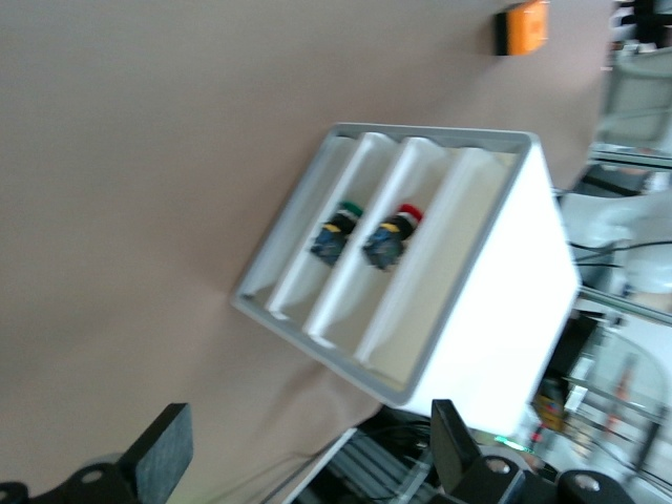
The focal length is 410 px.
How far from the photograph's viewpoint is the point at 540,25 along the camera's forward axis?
2.493 feet

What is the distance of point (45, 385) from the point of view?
0.414 metres

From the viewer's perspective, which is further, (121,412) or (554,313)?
(554,313)

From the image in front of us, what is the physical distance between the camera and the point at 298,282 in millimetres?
489

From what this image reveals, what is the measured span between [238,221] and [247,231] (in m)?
0.020

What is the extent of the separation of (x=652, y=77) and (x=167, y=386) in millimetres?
2190

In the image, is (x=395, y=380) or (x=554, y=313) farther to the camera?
(x=554, y=313)

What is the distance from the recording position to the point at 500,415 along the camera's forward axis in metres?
0.514

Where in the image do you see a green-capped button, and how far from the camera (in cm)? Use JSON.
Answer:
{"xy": [338, 230], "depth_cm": 48.1}

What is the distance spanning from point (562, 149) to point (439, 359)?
109.9 cm

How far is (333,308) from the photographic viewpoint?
0.447 m

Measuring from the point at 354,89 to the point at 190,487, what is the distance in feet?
2.038

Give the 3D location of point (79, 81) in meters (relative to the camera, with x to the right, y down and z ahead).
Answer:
(-0.233, -0.157, 0.362)

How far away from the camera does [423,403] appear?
352 millimetres

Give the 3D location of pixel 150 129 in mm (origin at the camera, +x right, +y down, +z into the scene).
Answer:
(-193, -130, 414)

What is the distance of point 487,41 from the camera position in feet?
2.544

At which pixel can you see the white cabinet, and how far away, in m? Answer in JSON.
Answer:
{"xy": [504, 305], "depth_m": 0.422}

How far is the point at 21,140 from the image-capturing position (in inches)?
13.63

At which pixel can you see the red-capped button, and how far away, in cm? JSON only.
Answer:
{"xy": [398, 230], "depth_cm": 45.1}

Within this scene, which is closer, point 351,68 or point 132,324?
point 132,324
